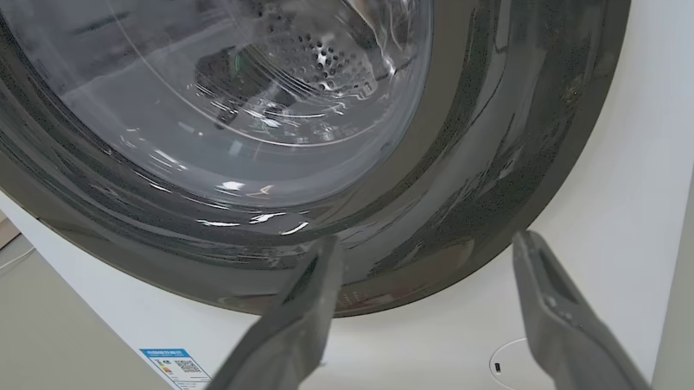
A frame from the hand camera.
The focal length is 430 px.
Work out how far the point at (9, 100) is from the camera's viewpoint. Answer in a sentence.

It's roughly 358 mm from the lens.

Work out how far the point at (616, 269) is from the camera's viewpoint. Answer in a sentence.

It's roughly 311 mm from the lens.

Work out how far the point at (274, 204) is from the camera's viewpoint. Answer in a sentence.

It's roughly 344 mm from the lens.

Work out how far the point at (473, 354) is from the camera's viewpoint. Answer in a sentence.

It's roughly 428 mm from the lens.

